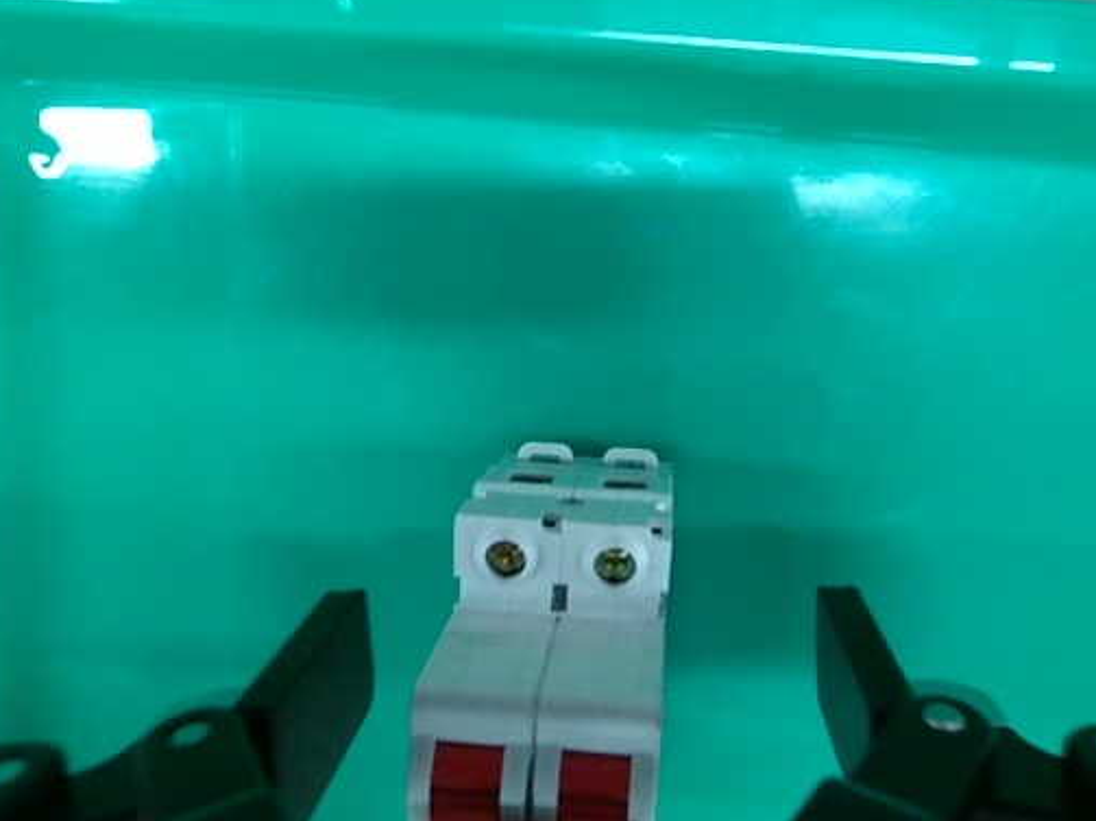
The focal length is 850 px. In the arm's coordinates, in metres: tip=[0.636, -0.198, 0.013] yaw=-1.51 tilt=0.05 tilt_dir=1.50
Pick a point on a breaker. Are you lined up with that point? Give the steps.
Breaker: at (558, 652)
Going straight down, the gripper lands at: (592, 610)
Offset right in the picture ≈ -0.001 m
Offset up in the picture ≈ 0.010 m (measured parallel to the ground, though from here the point appears below the landing spot)
Picture right, in the arm's axes = (cos(yaw), sin(yaw)) = (cos(-1.51), sin(-1.51)) = (0.061, -0.998)
Picture up, in the arm's axes = (-sin(yaw), cos(yaw)) = (0.998, 0.061)
Move = offset right × picture right + offset up × picture up = -0.001 × (0.061, -0.998) + 0.010 × (0.998, 0.061) = (0.010, 0.002) m
New position = tip + move = (0.636, -0.198) + (0.010, 0.002) = (0.646, -0.196) m
Distance to move = √(0.010² + 0.002²) = 0.010 m
Lined up (within 0.02 m)? 0.010 < 0.02, so yes
